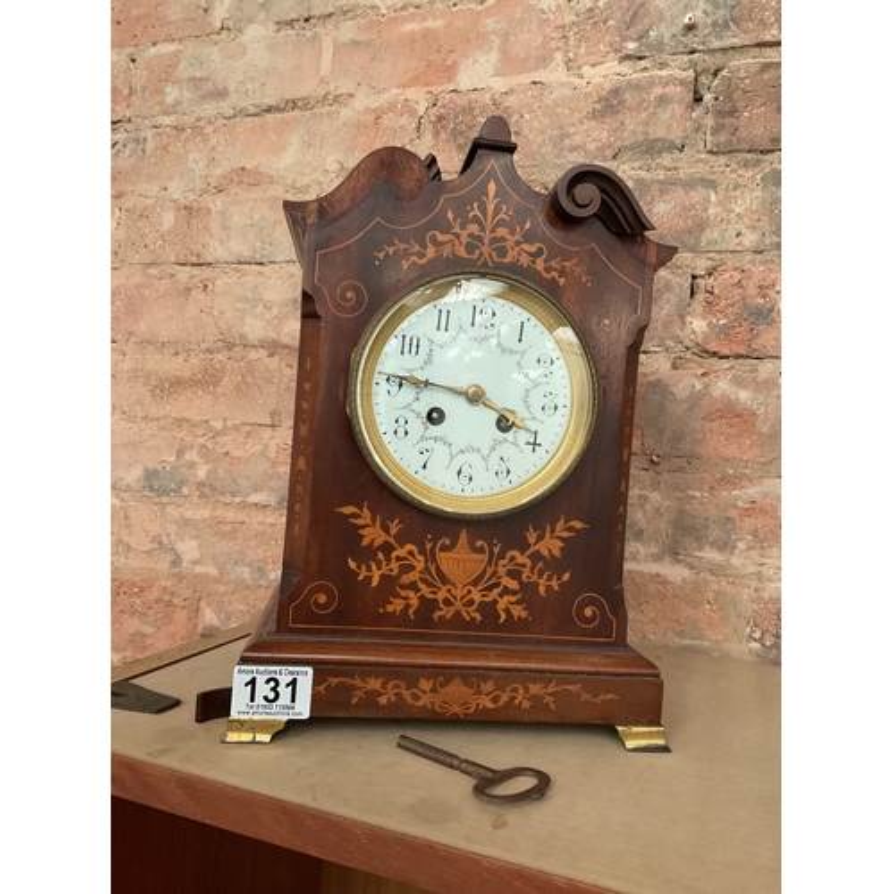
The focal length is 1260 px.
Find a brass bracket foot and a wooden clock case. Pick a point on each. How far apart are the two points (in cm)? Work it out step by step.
Brass bracket foot: pixel (251, 730), depth ≈ 72.6 cm
Wooden clock case: pixel (438, 569), depth ≈ 76.5 cm
Difference across the image ≈ 13.9 cm
Depth difference = 76.5 - 72.6 = 3.9 cm
Distance = sqrt(difference across the image^2 + depth difference^2) = sqrt(13.9^2 + 3.9^2) = 14.4 cm
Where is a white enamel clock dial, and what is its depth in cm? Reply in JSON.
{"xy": [472, 396], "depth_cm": 76.6}
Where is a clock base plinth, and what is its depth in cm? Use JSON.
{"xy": [469, 680], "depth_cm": 74.8}
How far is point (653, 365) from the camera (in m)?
0.96
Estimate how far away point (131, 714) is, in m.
0.76
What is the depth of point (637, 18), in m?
0.96
